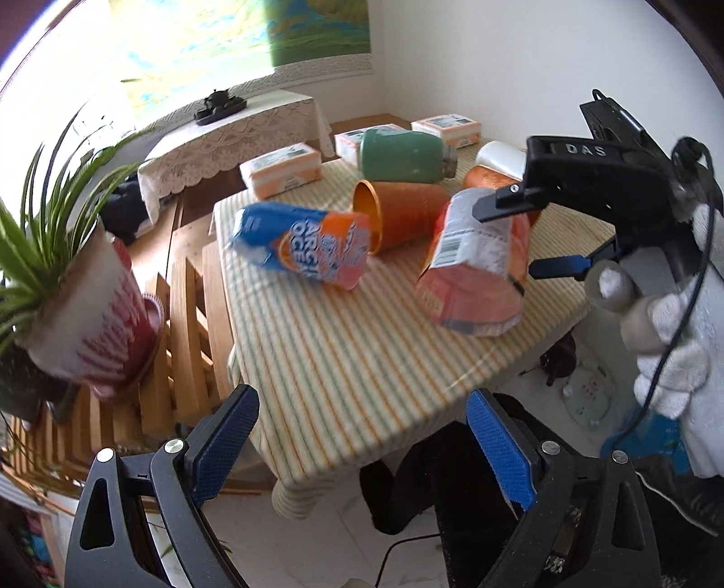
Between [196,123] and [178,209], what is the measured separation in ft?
1.387

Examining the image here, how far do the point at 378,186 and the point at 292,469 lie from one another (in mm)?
238

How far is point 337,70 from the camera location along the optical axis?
1.248 metres

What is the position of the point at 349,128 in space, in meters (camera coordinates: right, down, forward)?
(-0.082, -1.084, 1.427)

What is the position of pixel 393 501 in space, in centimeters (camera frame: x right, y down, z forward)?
(7.0, 43.9, 51.7)

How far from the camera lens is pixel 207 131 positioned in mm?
730

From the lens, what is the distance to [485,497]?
337mm

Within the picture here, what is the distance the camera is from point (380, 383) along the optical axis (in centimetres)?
19.9

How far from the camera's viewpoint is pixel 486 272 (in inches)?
6.36

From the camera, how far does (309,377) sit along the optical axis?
20.5cm

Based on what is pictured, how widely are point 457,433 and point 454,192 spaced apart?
0.387 metres

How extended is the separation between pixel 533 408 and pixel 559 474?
1050 millimetres

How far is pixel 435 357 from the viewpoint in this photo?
0.209 m

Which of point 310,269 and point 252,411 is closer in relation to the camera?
point 252,411

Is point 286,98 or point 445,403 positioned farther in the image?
point 286,98

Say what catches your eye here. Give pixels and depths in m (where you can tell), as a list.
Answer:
- smaller orange cup (402,213): 0.236 m
- potted plant (86,317)
- white cup (500,156): 0.300 m
- orange film-wrapped cup (479,267)

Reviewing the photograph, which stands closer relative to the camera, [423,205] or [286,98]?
[423,205]

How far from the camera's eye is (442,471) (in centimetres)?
39.2
